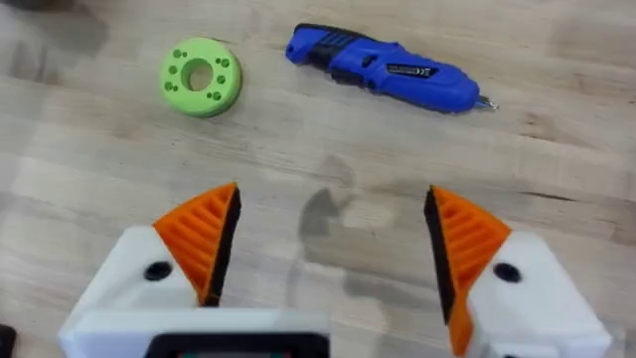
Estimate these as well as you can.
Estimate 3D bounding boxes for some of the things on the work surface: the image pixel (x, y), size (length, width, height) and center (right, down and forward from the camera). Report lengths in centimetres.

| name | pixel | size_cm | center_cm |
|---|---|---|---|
| blue electric screwdriver | [350, 57] | [22.1, 5.0, 4.3] | [7.7, -11.0, 38.1] |
| black plastic part | [342, 76] | [3.6, 1.0, 2.7] | [3.2, -10.8, 39.4] |
| green plastic ring | [224, 89] | [9.0, 8.5, 2.2] | [-13.0, -11.4, 41.4] |

